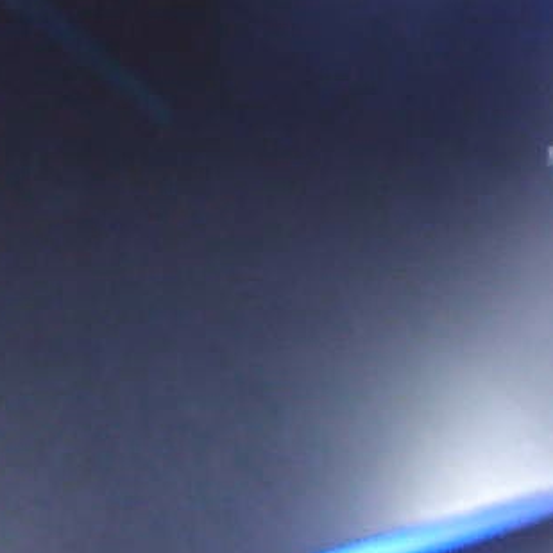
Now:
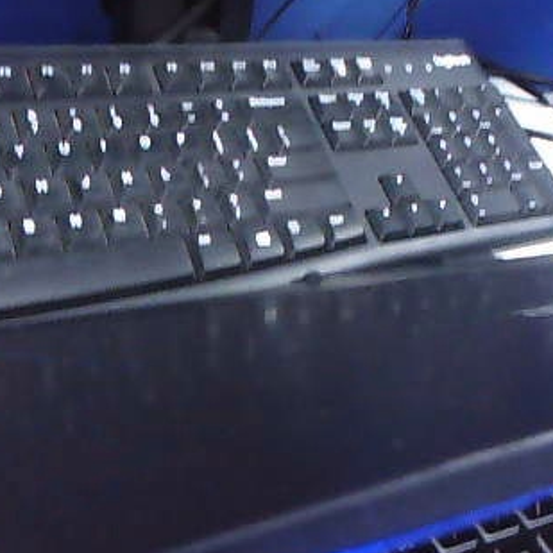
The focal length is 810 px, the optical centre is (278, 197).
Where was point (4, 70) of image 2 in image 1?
out of view
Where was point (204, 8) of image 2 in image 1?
out of view
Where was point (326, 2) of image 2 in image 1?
out of view
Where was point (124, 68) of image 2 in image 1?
out of view
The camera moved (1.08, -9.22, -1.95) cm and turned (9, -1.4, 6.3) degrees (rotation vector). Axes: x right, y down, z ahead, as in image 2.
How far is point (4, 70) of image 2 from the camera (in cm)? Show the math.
Match in image 1: out of view, so can't triangulate
Estimated depth ≈ 38.0 cm
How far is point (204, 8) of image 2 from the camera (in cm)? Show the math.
Match in image 1: out of view, so can't triangulate
Estimated depth ≈ 43.9 cm
